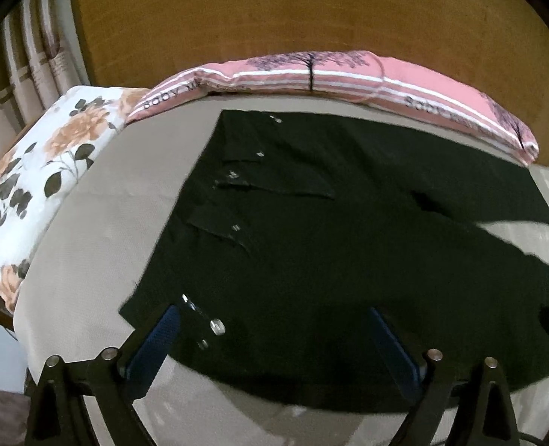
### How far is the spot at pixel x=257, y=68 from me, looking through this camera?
~15.4 inches

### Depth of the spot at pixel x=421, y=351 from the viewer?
~2.5 inches

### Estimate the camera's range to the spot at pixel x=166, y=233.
~9.0 inches

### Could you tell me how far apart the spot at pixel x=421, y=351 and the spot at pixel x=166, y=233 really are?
~9.4 inches

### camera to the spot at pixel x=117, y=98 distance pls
~16.8 inches

